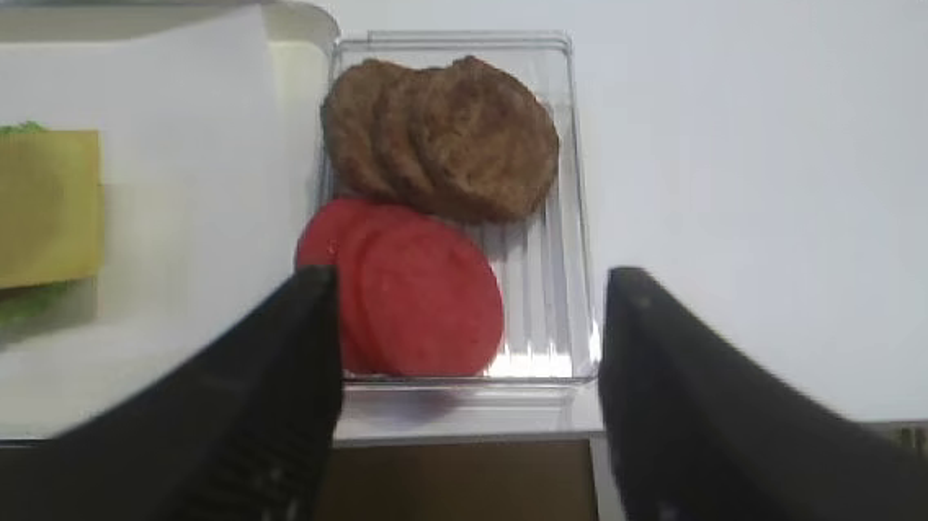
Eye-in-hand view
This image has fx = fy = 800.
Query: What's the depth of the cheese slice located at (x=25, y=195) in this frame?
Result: About 15.7 inches.
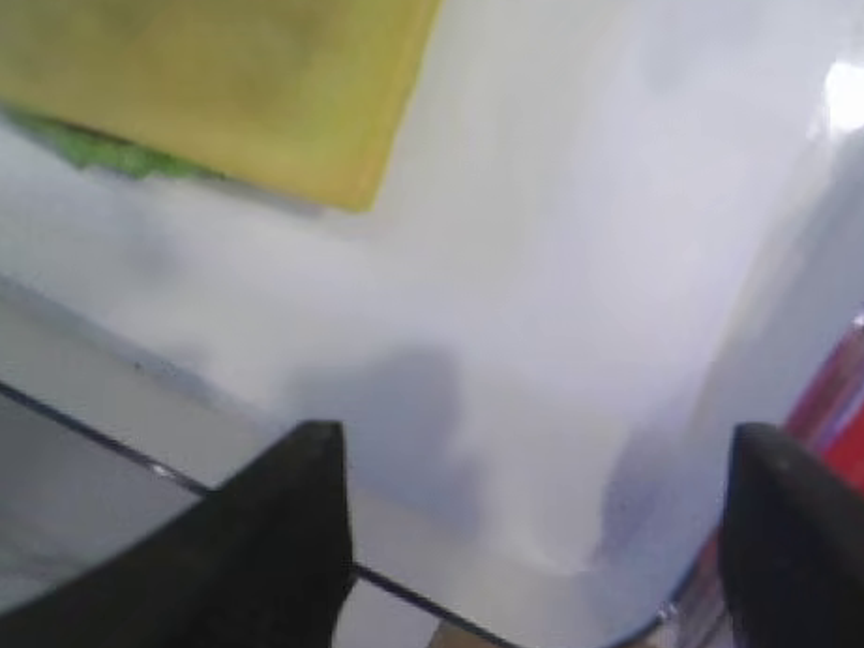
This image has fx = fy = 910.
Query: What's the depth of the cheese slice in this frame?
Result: About 6.8 inches.
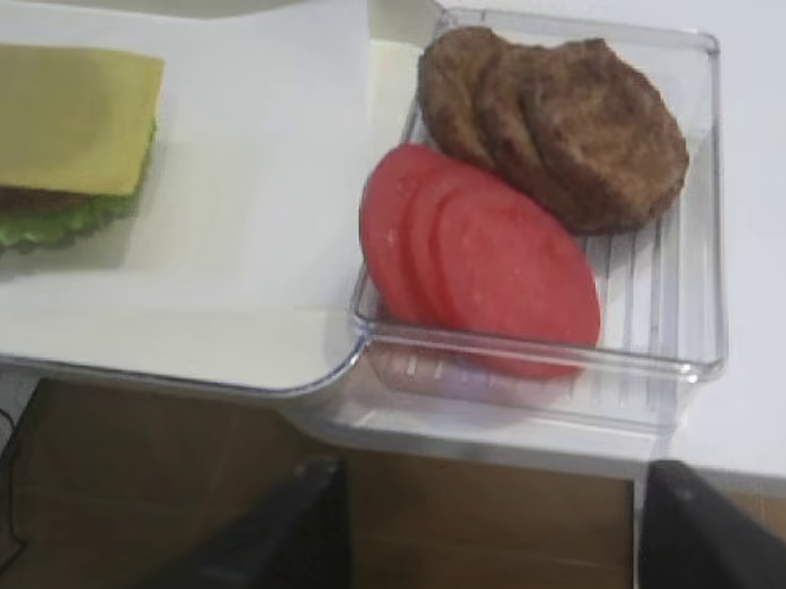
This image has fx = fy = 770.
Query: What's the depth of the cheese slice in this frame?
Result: About 13.1 inches.
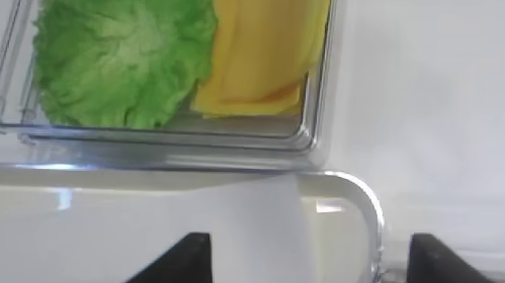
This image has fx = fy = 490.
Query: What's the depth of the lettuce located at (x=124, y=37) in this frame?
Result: About 12.8 inches.
